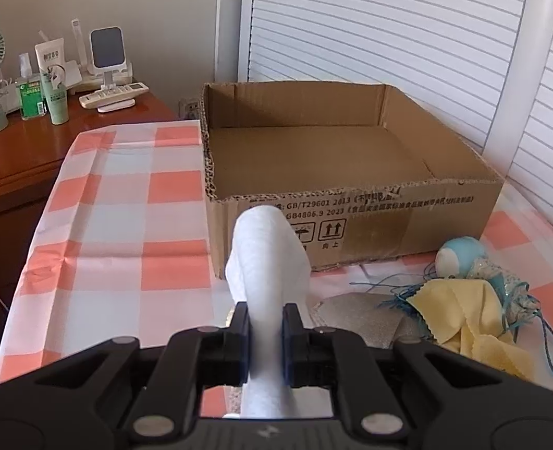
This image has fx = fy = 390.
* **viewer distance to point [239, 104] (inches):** 18.4
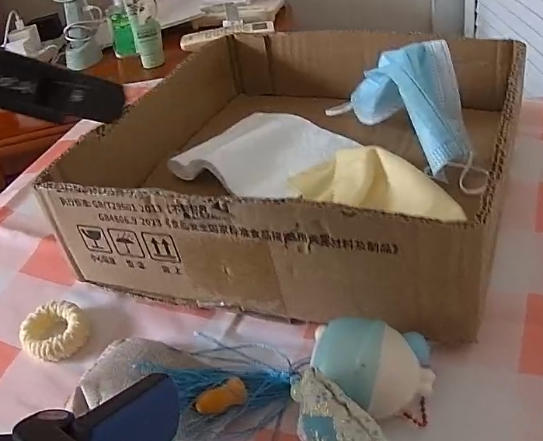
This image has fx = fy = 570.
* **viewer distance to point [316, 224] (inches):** 10.1
